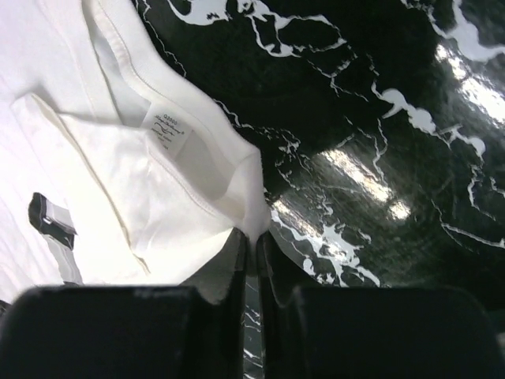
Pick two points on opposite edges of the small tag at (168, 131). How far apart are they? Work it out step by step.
Physical span ≈ 3.0 cm
Opposite edges: (148, 113), (183, 144)
Span in the image = √((183 − 148)² + (144 − 113)²) = 47 px
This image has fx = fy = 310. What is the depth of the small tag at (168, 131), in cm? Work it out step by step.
Depth = focal length × physical span ÷ span in the image = 310 × 3.0 ÷ 47 = 19.8 cm
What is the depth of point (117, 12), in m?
0.17
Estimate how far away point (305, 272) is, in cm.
9.0
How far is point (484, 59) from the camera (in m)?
0.12
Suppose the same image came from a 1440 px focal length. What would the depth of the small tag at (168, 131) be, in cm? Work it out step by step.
Depth = focal length × physical span ÷ span in the image = 1440 × 3.0 ÷ 47 = 91.9 cm
